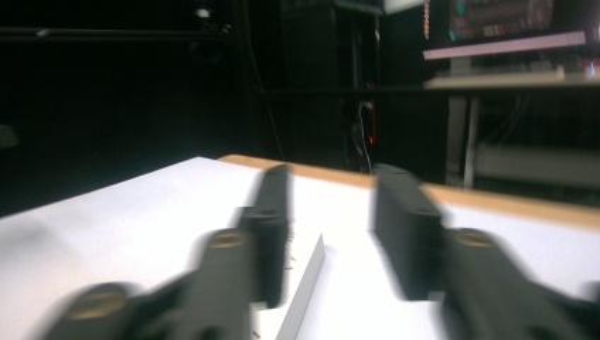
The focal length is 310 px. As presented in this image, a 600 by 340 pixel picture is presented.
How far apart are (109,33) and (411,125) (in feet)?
5.566

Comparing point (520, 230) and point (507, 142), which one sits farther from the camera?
point (507, 142)

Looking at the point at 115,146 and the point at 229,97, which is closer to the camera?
the point at 115,146

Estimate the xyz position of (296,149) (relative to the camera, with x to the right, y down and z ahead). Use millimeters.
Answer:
(-18, -119, 1802)

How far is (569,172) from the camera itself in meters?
1.433

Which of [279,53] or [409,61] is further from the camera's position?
[409,61]

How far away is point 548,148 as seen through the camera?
5.565 feet

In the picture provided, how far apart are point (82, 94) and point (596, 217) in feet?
3.683

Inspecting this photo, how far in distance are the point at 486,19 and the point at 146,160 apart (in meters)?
1.548

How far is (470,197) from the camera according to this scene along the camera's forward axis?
0.468m

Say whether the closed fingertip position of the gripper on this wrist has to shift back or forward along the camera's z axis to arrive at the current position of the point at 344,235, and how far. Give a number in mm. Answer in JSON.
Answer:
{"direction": "forward", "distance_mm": 264}

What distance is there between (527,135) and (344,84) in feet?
3.557

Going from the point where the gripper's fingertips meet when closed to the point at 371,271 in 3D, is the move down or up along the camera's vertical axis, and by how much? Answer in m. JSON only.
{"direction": "down", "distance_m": 0.095}

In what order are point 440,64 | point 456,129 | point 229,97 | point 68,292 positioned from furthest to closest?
point 456,129 > point 440,64 > point 229,97 > point 68,292

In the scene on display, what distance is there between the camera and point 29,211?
533 mm

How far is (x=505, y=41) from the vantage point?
1360 millimetres

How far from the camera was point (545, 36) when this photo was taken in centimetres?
127.4

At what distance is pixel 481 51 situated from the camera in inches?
56.11

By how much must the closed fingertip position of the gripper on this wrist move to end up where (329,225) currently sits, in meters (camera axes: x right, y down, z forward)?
(0.030, 0.067, 0.290)

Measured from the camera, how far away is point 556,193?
1.538 m

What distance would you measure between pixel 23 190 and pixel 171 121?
475 millimetres

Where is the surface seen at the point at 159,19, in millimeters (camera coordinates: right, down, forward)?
(-475, -509, 1033)

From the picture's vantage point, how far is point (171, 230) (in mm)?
426

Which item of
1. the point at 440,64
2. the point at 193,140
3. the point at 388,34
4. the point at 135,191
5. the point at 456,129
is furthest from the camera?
the point at 388,34

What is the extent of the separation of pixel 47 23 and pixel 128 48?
19.6cm

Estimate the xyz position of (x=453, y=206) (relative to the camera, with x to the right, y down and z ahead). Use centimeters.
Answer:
(21.7, 5.1, 43.3)

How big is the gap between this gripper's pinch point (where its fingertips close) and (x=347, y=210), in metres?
0.339
